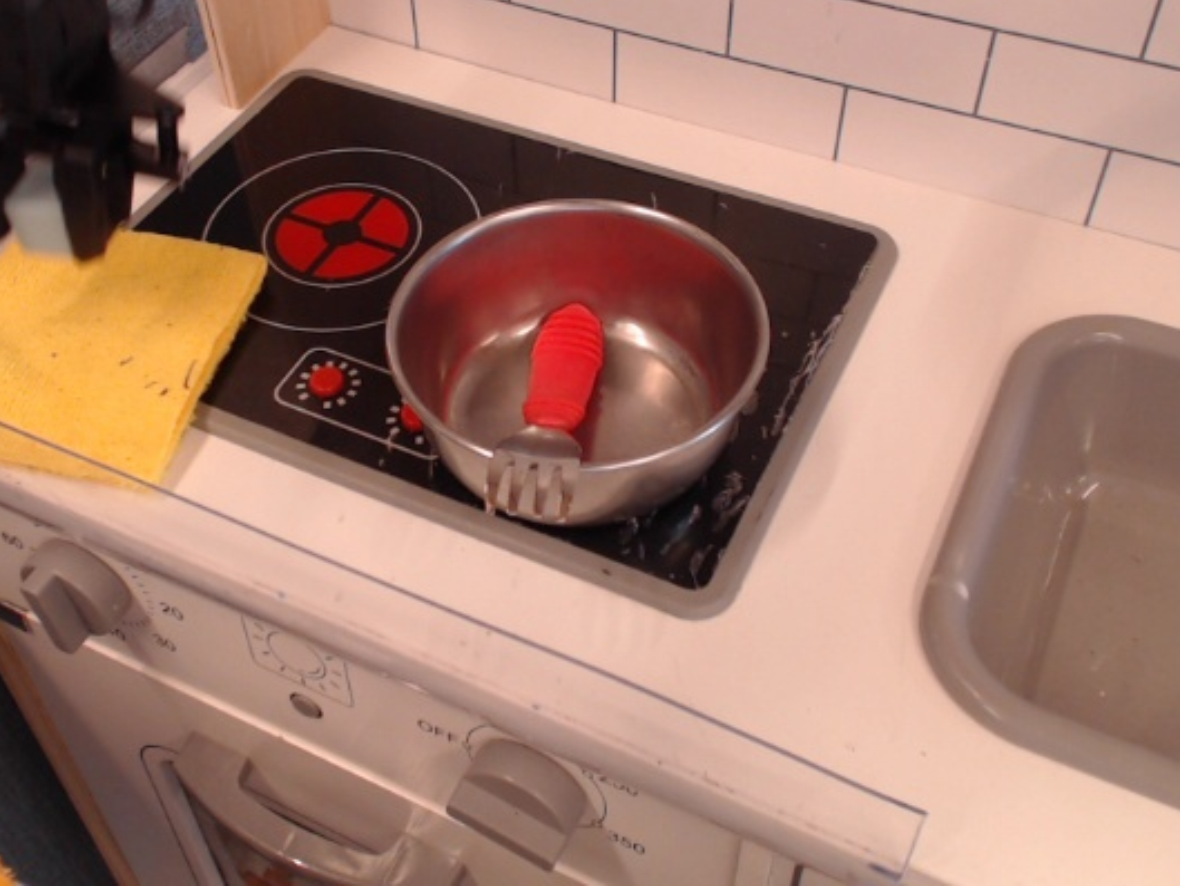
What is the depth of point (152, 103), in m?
0.42
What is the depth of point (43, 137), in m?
0.43
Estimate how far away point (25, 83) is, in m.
0.41
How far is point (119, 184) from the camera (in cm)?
44.7
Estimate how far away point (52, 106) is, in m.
0.42
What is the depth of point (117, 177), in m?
0.44
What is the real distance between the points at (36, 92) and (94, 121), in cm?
2.2
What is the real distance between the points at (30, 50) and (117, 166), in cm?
4.8
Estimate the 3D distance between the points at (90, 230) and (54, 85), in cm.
5.1
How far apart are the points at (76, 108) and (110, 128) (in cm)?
1.4
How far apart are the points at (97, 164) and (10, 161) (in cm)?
5.6
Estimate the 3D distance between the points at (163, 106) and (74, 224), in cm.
5.5
